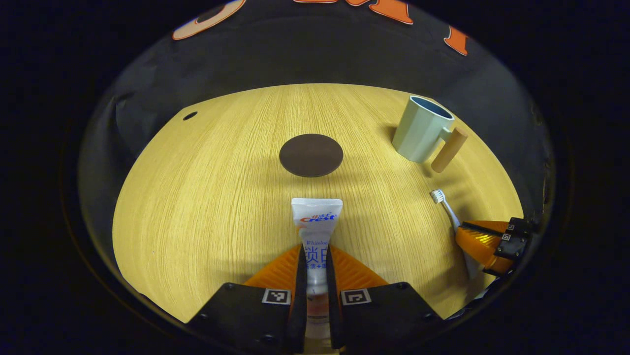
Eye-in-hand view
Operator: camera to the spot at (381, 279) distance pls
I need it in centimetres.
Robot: 7.3 cm.
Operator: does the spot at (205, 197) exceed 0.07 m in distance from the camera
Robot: Yep.
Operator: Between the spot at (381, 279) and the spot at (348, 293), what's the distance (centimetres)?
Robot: 2.8 cm.
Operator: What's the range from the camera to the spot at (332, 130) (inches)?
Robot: 9.5 in.
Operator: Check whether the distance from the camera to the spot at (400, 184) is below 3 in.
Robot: Nope.
